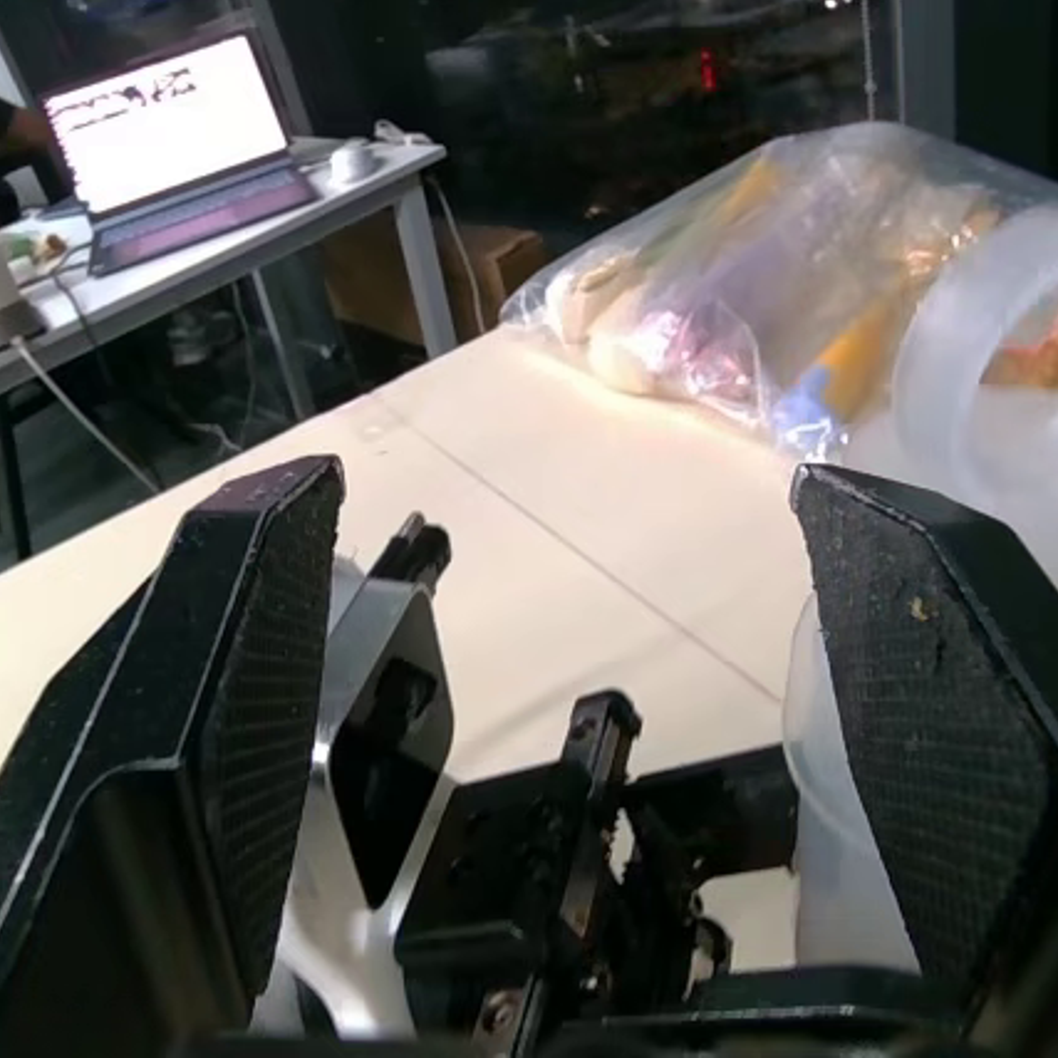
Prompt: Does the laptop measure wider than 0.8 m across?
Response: no

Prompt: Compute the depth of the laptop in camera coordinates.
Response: 1.58 m

